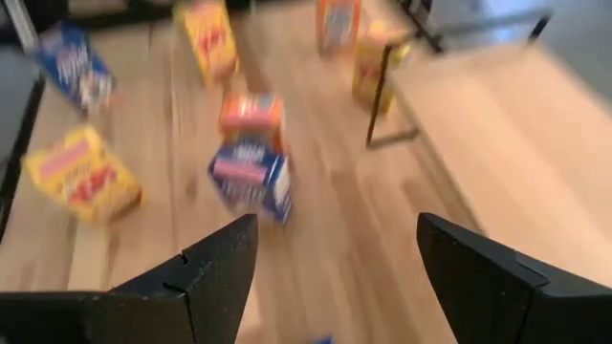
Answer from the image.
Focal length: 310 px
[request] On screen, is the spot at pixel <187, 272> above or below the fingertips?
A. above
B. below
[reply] B
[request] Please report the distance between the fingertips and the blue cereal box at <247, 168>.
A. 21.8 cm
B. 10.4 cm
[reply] A
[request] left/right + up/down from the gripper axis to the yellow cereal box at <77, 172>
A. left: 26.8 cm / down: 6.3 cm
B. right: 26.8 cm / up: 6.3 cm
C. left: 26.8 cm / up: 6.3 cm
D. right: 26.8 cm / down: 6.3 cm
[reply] A
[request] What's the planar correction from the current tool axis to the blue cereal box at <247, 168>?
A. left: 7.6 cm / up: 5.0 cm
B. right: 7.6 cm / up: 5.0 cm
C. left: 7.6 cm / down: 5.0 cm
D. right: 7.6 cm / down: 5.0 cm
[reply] C
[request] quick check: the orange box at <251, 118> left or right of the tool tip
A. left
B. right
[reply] A
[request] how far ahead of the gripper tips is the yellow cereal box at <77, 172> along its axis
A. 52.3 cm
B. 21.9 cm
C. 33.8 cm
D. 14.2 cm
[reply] B
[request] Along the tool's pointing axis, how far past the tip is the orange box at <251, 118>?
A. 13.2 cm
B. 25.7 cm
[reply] B
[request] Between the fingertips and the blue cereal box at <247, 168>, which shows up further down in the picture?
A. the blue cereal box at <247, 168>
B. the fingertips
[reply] B
